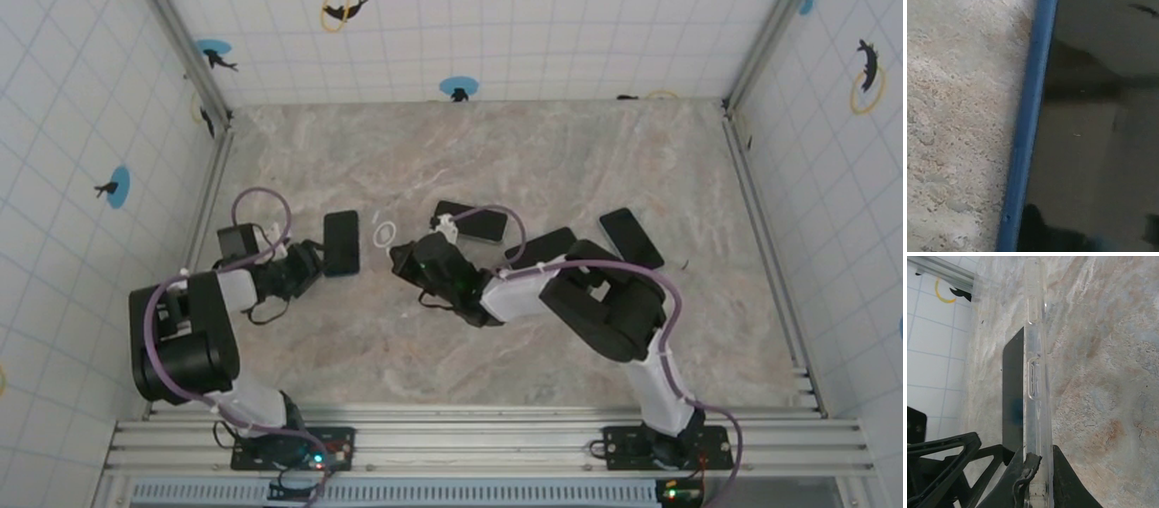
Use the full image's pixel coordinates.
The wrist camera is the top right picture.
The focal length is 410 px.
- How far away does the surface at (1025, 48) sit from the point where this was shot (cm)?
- approximately 11.1 centimetres
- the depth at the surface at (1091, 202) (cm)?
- approximately 11.3 centimetres
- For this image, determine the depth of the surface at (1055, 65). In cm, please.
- approximately 10.5 centimetres
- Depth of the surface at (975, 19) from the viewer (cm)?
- approximately 10.3 centimetres
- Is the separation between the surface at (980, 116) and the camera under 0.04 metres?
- no
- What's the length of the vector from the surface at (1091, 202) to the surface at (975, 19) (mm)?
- approximately 56 millimetres
